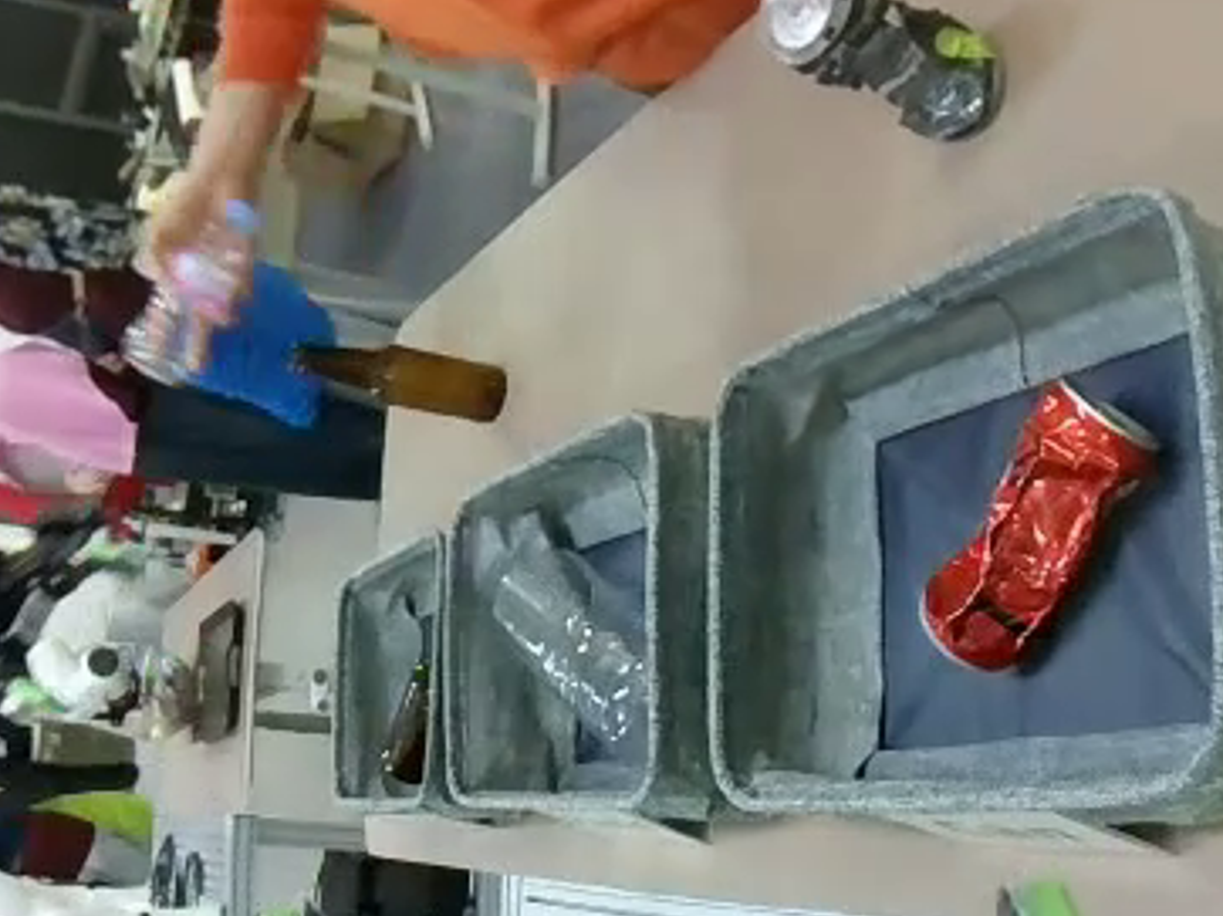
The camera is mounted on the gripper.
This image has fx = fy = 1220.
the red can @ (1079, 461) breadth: 1.8 inches
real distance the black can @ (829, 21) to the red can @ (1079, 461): 9.2 inches
